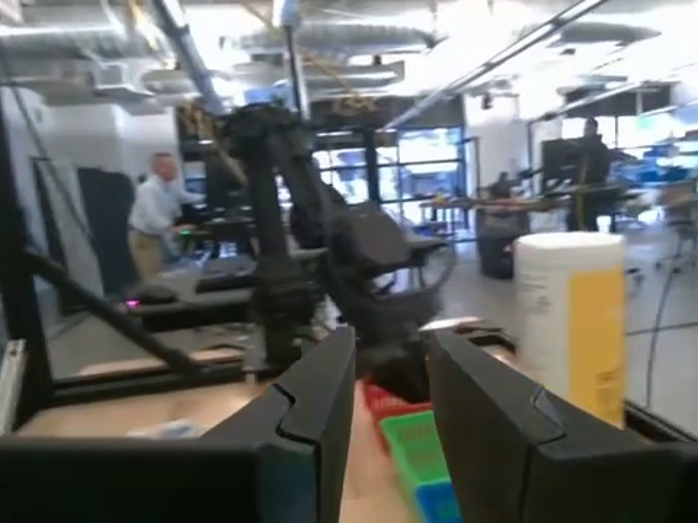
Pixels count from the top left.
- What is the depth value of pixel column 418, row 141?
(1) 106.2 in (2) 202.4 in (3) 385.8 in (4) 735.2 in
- (2)
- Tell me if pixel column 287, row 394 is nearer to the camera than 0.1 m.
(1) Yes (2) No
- (1)
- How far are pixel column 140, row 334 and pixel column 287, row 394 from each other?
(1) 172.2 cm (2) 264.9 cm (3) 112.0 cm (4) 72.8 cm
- (4)
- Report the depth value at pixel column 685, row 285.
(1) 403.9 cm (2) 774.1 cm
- (1)
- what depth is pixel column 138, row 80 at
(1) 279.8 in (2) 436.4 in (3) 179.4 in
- (3)
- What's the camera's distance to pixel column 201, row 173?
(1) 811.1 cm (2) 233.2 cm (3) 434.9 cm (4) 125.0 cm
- (3)
